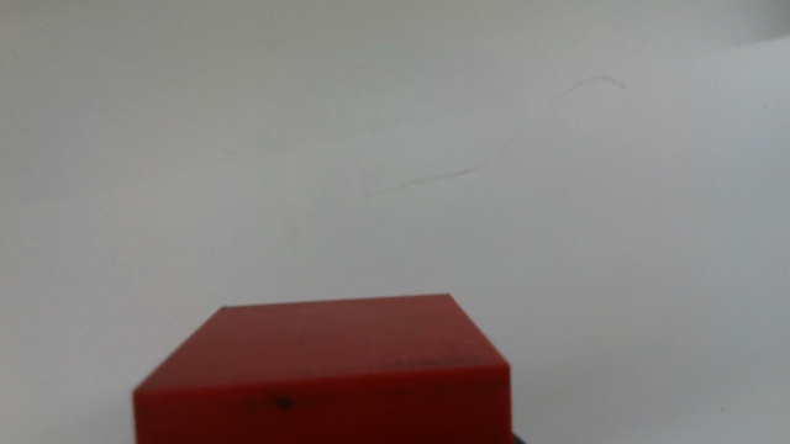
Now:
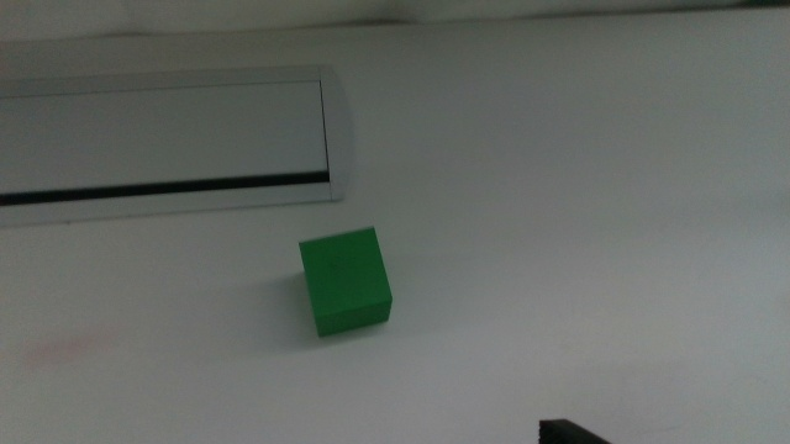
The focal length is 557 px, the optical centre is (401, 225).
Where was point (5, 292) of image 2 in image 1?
out of view
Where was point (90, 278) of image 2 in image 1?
out of view
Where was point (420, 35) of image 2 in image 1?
out of view
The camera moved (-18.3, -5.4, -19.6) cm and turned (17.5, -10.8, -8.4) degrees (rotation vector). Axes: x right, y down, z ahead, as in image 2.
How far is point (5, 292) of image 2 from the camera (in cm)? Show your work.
Same point in image 1: out of view, so can't triangulate
Depth by eye: about 36.2 cm
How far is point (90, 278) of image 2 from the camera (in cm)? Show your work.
Same point in image 1: out of view, so can't triangulate
Depth by eye: about 36.7 cm
